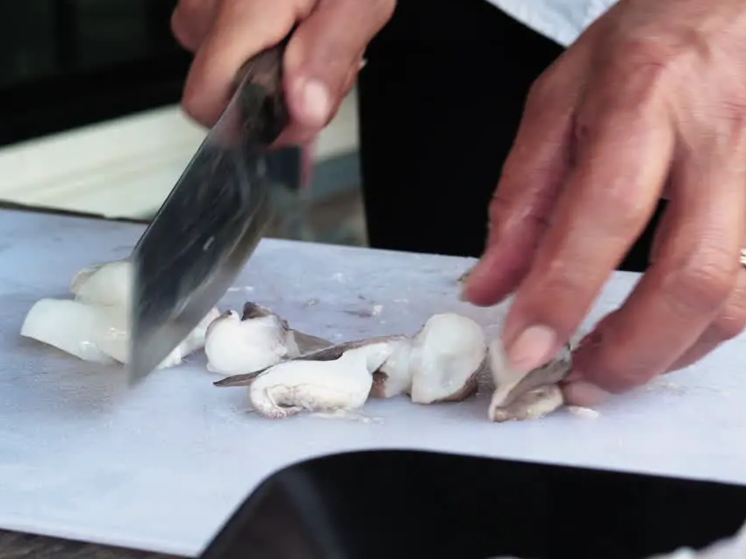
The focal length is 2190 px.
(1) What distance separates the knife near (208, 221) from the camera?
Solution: 790 millimetres
